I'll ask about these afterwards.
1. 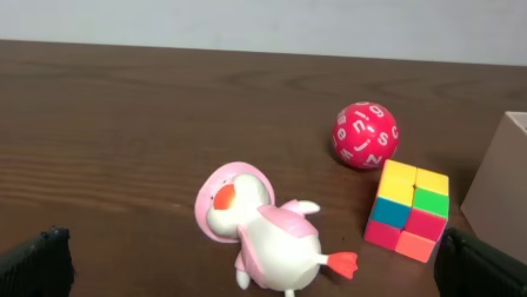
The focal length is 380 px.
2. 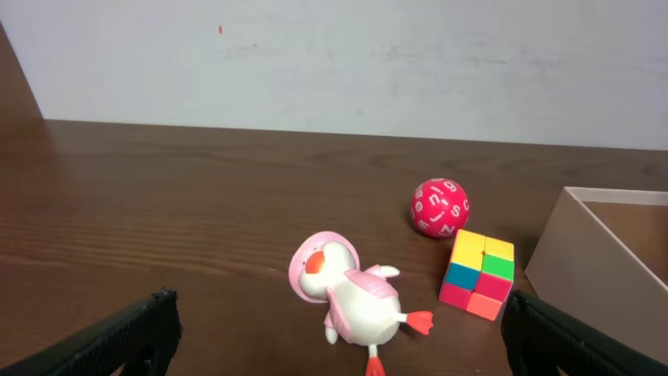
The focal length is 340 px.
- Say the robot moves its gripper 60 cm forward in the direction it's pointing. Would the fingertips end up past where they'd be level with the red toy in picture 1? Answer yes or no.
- Yes
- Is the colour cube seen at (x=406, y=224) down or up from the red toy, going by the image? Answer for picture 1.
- Down
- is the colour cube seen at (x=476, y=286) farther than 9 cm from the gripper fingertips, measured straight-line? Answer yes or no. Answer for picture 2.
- Yes
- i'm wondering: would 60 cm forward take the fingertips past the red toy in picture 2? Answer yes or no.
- Yes
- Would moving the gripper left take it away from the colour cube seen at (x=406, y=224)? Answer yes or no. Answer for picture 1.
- Yes
